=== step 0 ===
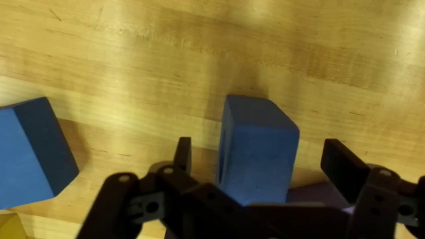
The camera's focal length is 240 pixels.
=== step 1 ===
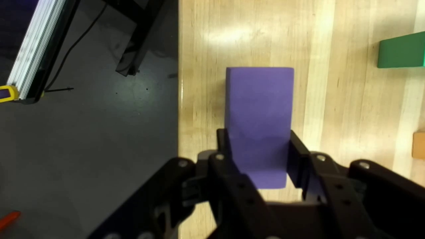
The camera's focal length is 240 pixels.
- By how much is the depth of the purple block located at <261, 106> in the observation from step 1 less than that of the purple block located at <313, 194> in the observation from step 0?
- 2.6 in
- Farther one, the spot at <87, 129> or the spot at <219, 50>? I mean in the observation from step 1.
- the spot at <87, 129>
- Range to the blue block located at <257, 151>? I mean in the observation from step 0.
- roughly 5.3 in
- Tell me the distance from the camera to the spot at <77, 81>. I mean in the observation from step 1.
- roughly 52.1 in
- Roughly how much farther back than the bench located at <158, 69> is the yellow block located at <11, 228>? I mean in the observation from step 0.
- roughly 1.7 in
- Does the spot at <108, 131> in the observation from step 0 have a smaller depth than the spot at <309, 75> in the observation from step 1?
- yes
